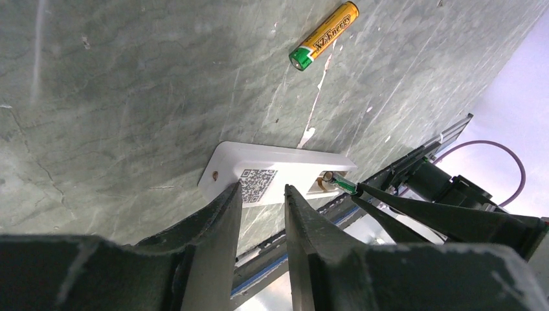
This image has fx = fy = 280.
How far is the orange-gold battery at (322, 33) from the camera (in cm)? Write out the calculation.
Real span ≈ 1.0 cm
Endpoints: (317, 27), (331, 42)
Span in the image = √((331 - 317)² + (42 - 27)²) = 21 px
Distance = focal length · real span / span in the image = 280 · 1.0 / 21 = 13.3 cm
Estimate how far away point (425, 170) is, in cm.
49.9
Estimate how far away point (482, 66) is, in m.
0.436
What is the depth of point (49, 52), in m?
0.080
